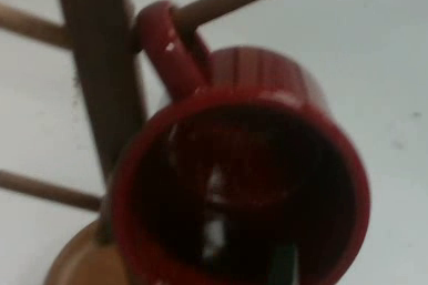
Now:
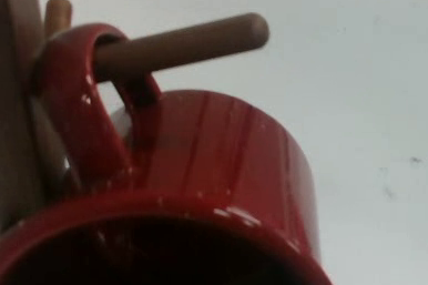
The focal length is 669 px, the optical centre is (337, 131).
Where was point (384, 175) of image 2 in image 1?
[391, 130]
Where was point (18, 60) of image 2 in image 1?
[125, 25]
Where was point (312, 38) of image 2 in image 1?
[311, 28]
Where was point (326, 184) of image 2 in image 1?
hidden
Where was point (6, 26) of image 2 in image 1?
[119, 0]
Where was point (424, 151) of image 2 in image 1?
[422, 106]
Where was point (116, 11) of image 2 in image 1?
hidden
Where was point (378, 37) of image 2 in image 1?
[368, 18]
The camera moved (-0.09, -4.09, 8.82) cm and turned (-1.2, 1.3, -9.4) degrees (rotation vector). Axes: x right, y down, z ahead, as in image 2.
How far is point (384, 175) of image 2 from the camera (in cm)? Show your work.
Same point in image 1: (391, 130)
Lens distortion: small
Corrected for the turn = (391, 130) rotated by (1.2, -1.3, 9.4) degrees = (376, 124)
Shift in y = 124 - 175 = -51 px
Pixels from centre = 124 - 131 = -7 px
Depth = (focal length * move down - pixels from centre * move ahead) / shift = (669 * (-4.09) - (-7) * 8.82) / (-51) = (-2736.21 - (-61.74)) / (-51) = -2674.47 / (-51) = 52.4 cm
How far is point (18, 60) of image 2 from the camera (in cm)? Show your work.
Same point in image 1: (125, 25)
Lens distortion: small
Corrected for the turn = (125, 25) rotated by (1.2, -1.3, 9.4) degrees = (129, -25)
Shift in x = 129 - 18 = 111 px
Pixels from centre = 129 - 337 = -208 px
Depth = (focal length * move right - pixels from centre * move ahead) / shift = (669 * (-0.09) - (-208) * 8.82) / 111 = (-60.21 - (-1834.56)) / 111 = 1774.35 / 111 = 16.0 cm
